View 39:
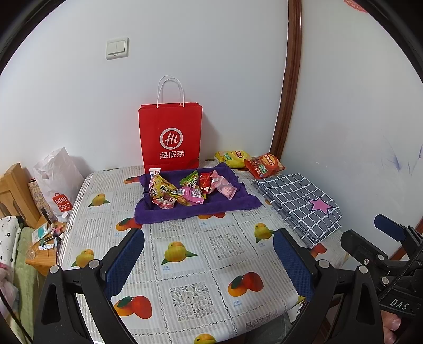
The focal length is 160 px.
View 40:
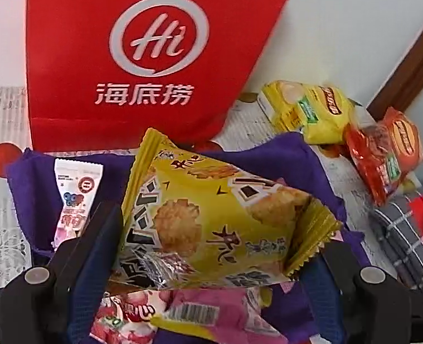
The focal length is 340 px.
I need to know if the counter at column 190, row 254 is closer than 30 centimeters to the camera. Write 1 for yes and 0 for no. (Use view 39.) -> 0
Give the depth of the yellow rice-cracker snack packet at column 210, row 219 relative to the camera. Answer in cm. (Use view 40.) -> approx. 10.0 centimeters
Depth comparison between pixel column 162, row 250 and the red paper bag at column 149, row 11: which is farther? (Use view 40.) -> the red paper bag at column 149, row 11
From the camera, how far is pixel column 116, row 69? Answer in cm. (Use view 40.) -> approx. 28.2 centimeters
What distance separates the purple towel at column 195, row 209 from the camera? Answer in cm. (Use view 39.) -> approx. 45.9 centimeters
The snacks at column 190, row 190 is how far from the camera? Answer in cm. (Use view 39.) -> approx. 45.9 centimeters
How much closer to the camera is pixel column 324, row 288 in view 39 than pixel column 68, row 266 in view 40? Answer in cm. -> 3.5 centimeters
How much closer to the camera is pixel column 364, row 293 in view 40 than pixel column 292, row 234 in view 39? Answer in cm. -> 34.6 centimeters
